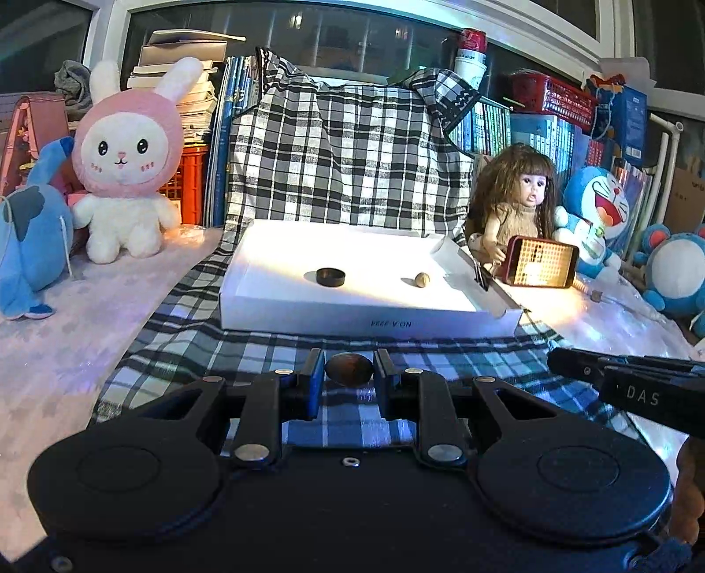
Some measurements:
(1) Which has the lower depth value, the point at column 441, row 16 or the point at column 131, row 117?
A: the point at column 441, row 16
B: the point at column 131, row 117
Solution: B
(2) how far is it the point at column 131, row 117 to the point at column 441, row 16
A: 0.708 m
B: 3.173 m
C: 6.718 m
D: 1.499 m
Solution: A
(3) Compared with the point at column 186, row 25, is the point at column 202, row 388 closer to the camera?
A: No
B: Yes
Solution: B
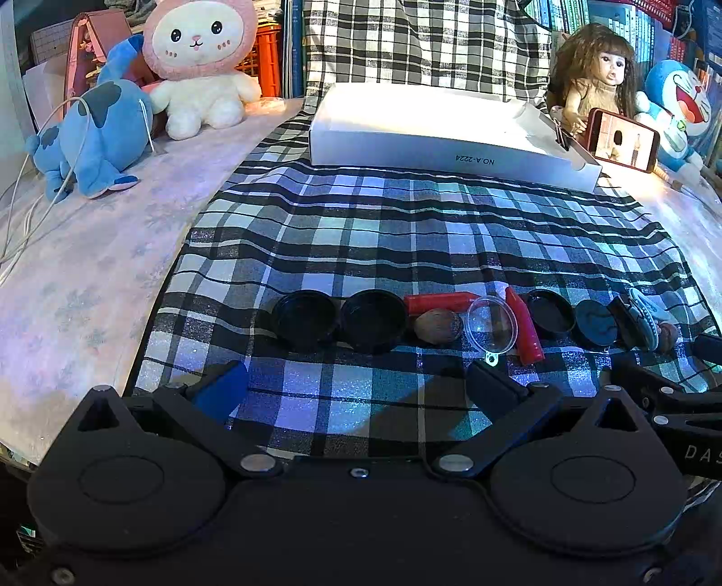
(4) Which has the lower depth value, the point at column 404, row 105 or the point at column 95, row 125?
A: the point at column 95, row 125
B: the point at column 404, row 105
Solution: A
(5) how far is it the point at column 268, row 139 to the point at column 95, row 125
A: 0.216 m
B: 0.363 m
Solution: A
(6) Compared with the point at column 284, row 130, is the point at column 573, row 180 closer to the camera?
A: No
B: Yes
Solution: B
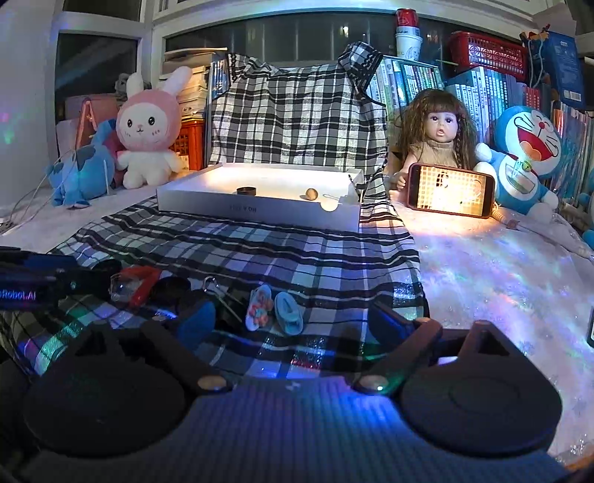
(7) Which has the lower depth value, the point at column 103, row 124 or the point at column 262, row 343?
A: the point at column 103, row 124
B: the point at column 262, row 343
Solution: B
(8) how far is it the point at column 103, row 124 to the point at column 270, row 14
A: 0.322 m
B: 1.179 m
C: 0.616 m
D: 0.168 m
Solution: C
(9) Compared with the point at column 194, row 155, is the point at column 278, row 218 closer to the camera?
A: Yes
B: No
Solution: A
